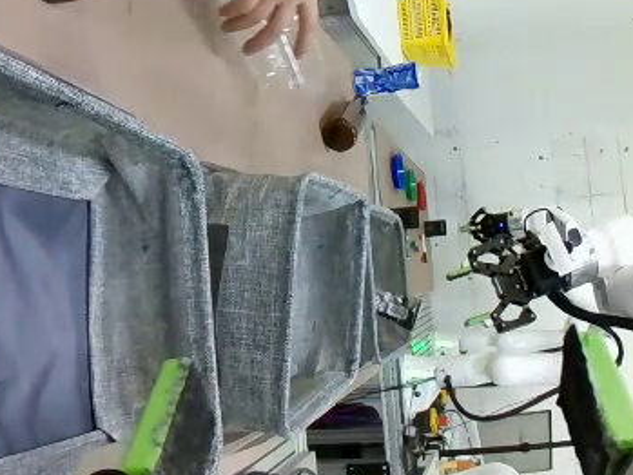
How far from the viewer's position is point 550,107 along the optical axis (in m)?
3.49

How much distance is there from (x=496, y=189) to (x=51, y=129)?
347.3cm

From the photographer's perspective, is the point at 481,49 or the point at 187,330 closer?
the point at 187,330

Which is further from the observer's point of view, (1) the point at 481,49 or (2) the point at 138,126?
(1) the point at 481,49

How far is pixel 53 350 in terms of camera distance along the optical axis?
1.256 feet

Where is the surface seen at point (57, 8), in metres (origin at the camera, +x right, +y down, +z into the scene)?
(-0.178, -0.152, 0.404)

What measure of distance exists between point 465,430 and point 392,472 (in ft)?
2.68

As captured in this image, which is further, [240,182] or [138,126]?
[240,182]

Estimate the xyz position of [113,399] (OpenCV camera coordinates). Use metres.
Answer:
(-0.139, 0.112, 0.427)

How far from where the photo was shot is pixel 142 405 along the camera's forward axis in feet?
1.45

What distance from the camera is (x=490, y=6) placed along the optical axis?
3141 millimetres

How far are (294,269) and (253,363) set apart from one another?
8.1cm

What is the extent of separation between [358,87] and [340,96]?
4.06 inches

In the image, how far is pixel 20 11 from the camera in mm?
367

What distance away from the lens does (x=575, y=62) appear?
341.3cm

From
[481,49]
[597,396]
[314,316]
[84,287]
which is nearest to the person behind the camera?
[597,396]

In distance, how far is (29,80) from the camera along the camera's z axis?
271 millimetres

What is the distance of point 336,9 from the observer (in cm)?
135.0

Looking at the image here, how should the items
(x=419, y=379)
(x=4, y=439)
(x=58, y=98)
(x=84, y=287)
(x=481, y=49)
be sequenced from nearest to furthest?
(x=58, y=98), (x=4, y=439), (x=84, y=287), (x=419, y=379), (x=481, y=49)

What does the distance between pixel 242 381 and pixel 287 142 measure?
41.6 centimetres

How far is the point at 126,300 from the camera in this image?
0.45 metres

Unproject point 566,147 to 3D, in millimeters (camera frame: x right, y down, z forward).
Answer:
(1398, -490, 3472)

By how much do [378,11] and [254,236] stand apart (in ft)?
3.91
